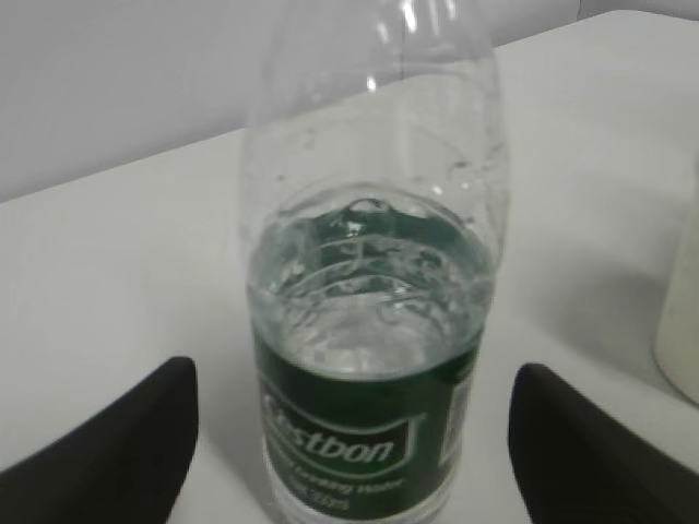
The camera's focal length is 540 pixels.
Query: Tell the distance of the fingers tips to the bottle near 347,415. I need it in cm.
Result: 1.0cm
